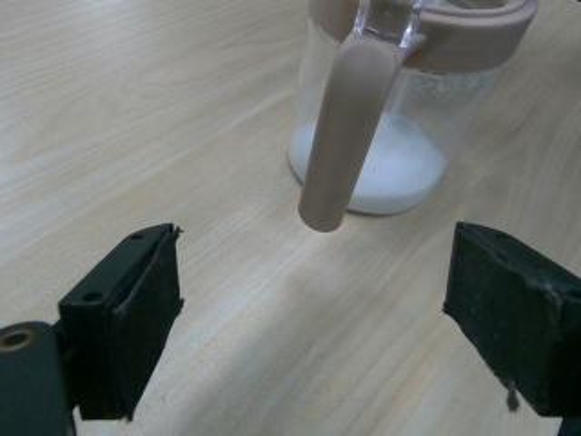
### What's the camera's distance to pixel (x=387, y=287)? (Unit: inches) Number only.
6.5

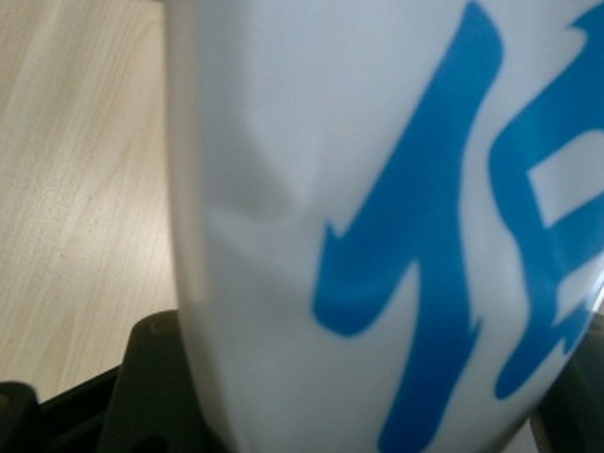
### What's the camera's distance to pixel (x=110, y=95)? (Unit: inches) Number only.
7.3

